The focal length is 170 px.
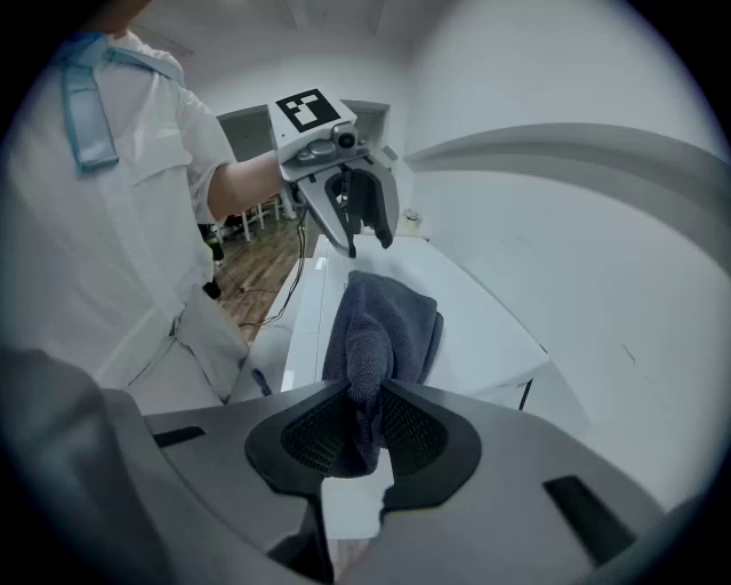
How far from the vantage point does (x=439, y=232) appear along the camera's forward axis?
130.8 centimetres

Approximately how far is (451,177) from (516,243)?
2.543ft

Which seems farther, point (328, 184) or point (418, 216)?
point (418, 216)

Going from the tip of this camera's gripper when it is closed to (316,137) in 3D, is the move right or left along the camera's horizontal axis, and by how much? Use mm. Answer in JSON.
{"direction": "left", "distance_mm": 44}

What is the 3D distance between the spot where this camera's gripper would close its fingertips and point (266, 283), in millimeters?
2196

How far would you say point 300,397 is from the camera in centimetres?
7.8

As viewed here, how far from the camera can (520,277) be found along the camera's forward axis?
603 millimetres

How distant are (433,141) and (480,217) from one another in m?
0.694

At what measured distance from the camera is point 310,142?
13.9 cm

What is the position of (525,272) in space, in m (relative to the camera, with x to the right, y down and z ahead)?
(0.678, -0.098, 0.573)

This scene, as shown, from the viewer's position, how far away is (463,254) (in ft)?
3.337

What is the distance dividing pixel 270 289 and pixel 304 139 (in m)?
2.004

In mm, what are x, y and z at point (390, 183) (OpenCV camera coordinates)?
(27, -128, 176)

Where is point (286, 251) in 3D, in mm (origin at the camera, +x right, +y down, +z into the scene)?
(-1344, -733, 2699)

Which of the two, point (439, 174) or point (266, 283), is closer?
point (439, 174)

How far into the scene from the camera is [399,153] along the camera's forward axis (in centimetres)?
162.3

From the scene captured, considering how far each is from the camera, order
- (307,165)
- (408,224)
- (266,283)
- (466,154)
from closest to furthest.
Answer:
(307,165), (466,154), (408,224), (266,283)

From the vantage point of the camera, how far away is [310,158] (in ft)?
0.484

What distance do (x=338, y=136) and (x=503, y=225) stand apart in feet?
2.959

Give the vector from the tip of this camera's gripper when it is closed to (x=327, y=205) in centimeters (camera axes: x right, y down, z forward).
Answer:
(-3.3, -14.6, 5.6)

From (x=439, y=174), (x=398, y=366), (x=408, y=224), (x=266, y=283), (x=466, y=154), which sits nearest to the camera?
(x=398, y=366)

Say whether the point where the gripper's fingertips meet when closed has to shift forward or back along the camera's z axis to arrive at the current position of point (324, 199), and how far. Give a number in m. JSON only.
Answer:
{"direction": "forward", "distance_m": 0.055}

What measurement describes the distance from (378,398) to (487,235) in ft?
3.377

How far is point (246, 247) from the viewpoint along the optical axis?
286.4 cm

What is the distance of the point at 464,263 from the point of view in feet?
3.311

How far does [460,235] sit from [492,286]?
17.13 inches

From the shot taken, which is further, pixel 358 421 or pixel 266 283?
pixel 266 283
